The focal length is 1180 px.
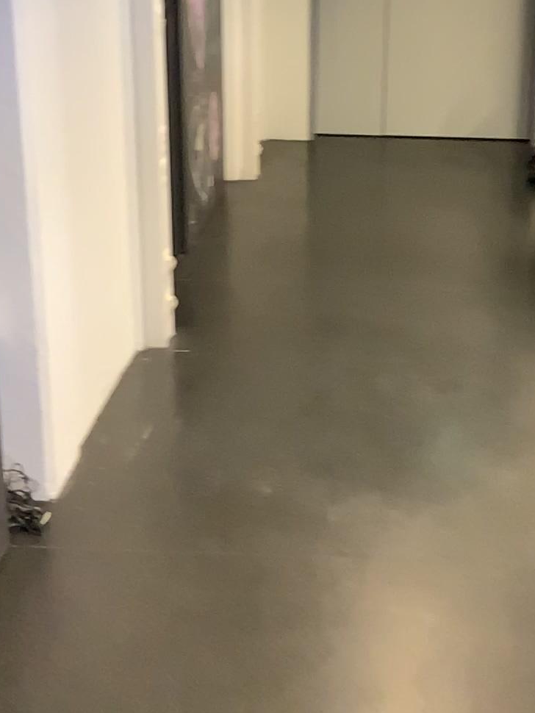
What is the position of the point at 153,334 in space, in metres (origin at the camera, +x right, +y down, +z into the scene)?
(-0.38, -0.08, 3.99)

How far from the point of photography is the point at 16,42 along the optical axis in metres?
2.61

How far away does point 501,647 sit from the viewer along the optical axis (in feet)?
8.27

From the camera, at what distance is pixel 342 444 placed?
3362mm

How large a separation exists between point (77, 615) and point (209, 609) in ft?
0.93

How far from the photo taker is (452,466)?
3.23 m

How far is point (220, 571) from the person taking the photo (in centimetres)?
281

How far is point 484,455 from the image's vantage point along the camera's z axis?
3.29 meters

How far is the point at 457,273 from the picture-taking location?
463 centimetres

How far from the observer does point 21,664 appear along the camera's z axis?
2.51 m

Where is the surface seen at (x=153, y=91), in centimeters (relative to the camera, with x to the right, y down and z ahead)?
(-37, -87, 384)

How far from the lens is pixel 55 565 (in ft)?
9.31

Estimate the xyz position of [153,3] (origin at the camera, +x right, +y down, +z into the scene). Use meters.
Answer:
(-0.37, -1.14, 3.73)
